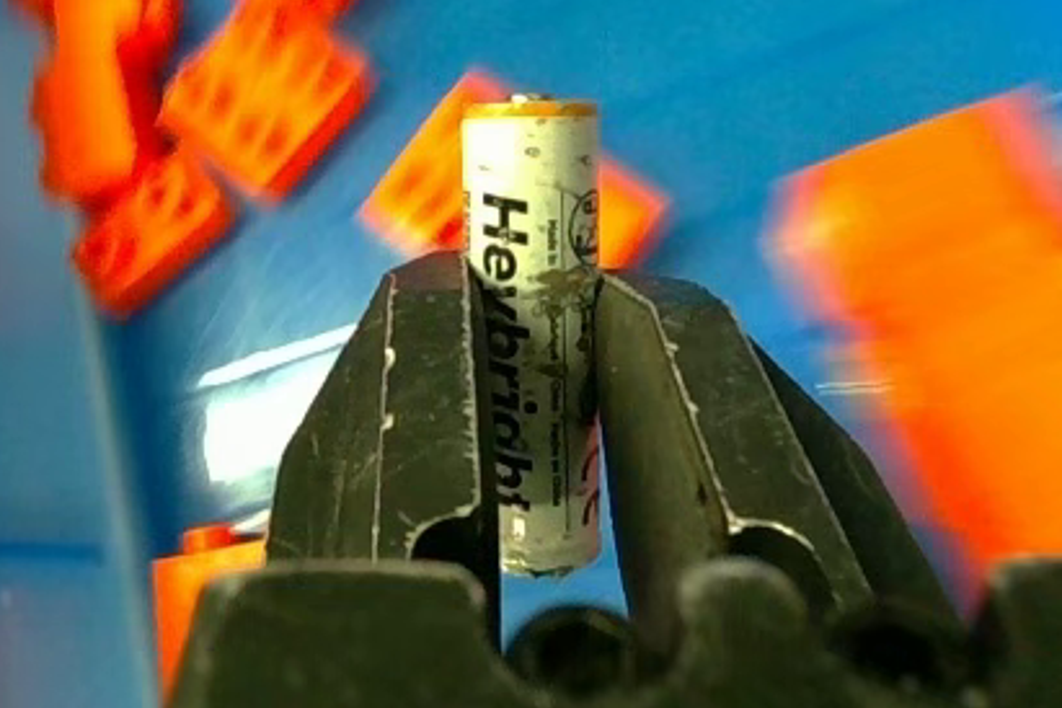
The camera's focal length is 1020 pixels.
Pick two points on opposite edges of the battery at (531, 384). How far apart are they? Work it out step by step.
Real size ≈ 4.9 cm
Opposite edges: (531, 96), (531, 572)
Apparent size = 572 - 96 = 476 px
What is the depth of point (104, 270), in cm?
20.7
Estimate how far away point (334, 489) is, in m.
0.065
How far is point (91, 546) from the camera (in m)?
0.188
